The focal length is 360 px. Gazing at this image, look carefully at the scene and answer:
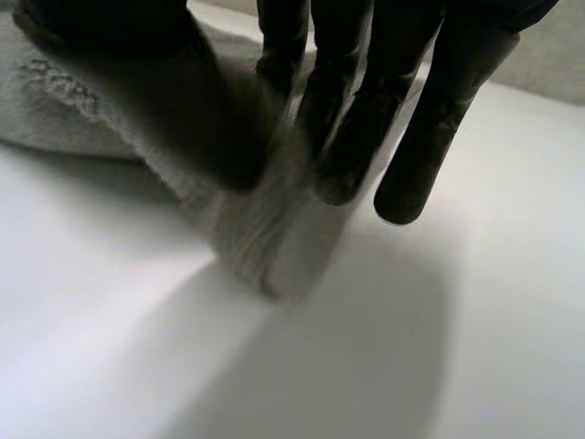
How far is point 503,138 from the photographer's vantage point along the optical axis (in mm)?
407

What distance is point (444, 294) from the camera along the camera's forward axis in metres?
0.222

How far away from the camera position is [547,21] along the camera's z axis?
520 mm

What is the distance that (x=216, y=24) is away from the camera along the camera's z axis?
25.67 inches

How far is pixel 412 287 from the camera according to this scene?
22.4cm

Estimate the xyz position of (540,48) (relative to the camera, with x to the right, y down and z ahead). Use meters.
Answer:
(0.378, -0.254, 0.537)

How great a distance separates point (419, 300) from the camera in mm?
217

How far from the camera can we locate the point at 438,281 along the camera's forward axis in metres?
0.230

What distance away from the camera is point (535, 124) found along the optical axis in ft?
1.481

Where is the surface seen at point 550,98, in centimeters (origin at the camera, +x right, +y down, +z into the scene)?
(40.6, -18.3, 55.3)

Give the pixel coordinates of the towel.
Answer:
(250, 241)
